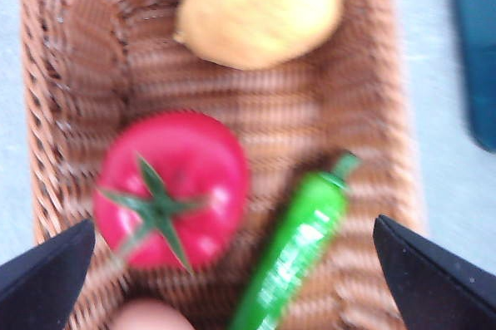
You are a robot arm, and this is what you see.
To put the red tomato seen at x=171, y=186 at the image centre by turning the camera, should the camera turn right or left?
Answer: left
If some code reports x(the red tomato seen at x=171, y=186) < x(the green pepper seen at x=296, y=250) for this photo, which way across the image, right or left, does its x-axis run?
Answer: right
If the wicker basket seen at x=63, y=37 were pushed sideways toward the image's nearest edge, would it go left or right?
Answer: left
